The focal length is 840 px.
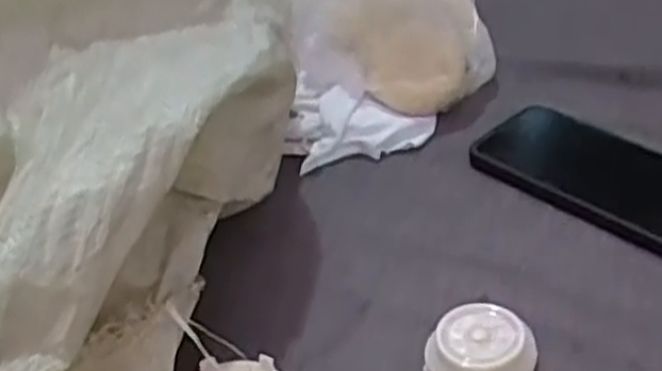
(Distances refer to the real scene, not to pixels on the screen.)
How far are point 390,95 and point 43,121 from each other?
0.28 metres

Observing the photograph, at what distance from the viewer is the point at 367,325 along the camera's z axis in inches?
18.00

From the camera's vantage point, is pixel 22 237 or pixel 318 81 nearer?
pixel 22 237

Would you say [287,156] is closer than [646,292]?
No

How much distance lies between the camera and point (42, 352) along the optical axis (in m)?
0.33

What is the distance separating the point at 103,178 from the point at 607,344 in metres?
0.26

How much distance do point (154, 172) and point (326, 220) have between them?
0.604ft

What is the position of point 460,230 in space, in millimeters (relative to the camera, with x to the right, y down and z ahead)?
(79, 27, 510)

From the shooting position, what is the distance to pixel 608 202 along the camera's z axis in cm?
51.3

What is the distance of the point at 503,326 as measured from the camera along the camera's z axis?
0.41 metres

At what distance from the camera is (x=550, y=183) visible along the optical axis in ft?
1.73

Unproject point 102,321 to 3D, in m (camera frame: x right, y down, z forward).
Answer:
(-0.098, 0.059, 0.371)

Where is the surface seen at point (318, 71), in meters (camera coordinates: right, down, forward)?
(-0.008, -0.084, 0.635)

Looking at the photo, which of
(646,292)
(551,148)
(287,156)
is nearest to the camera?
(646,292)

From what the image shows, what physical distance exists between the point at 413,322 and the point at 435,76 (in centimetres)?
21.6

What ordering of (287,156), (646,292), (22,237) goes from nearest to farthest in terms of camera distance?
(22,237)
(646,292)
(287,156)

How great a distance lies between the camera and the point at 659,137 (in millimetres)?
561

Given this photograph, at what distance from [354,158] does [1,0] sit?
25.9 centimetres

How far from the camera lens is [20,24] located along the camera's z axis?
16.59 inches

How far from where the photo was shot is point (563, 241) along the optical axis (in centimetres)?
48.5

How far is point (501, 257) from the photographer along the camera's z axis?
477mm

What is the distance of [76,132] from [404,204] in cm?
22.4
